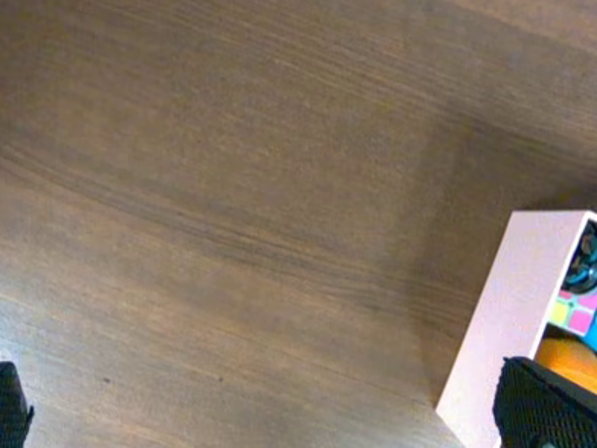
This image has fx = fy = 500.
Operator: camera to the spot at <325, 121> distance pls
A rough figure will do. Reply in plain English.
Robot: Roughly 43 centimeters.
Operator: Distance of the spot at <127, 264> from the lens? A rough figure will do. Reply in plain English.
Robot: Its depth is about 42 centimeters.
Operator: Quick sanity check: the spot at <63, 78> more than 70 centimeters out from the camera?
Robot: No
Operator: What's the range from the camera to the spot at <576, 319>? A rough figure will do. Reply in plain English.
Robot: Close to 38 centimeters.
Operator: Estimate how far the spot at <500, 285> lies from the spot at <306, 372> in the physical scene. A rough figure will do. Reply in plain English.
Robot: Just about 18 centimeters.
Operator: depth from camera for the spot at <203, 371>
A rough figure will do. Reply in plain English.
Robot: Roughly 43 centimeters.
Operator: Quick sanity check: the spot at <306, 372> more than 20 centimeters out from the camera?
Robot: Yes
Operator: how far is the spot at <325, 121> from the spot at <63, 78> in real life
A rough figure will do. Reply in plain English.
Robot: I'd say 23 centimeters.
